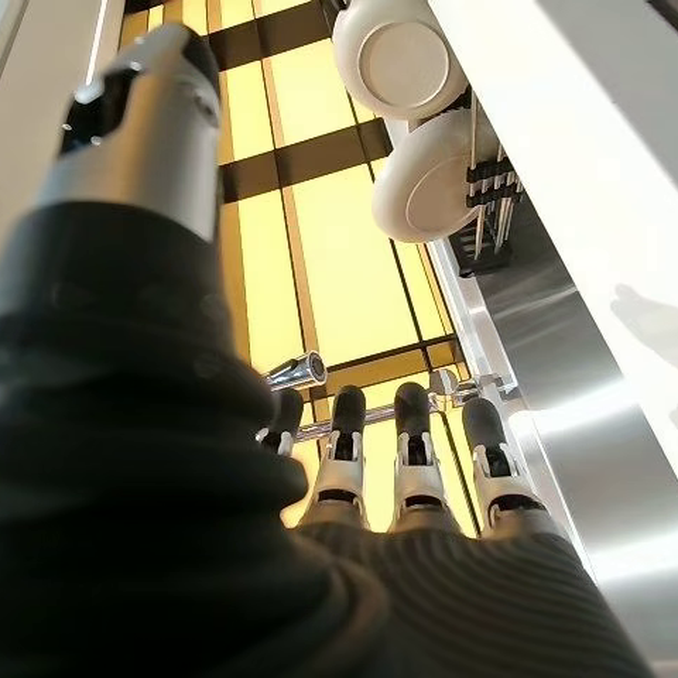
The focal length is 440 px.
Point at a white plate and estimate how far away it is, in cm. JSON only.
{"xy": [420, 184], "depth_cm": 52.2}
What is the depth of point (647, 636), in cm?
46.7
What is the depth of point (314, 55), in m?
1.258
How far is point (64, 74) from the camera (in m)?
1.068
